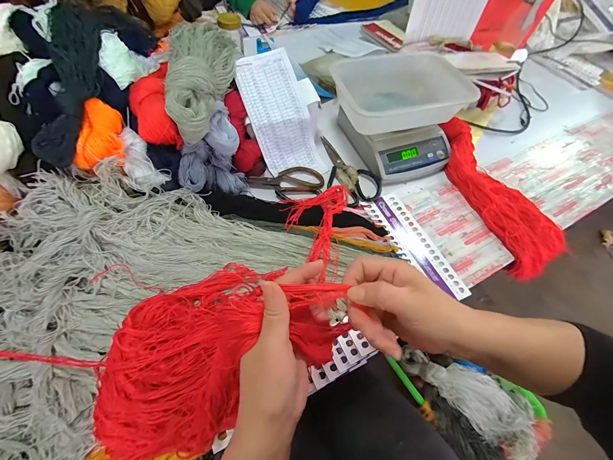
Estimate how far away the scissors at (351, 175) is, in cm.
60.0
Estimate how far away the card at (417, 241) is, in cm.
51.3
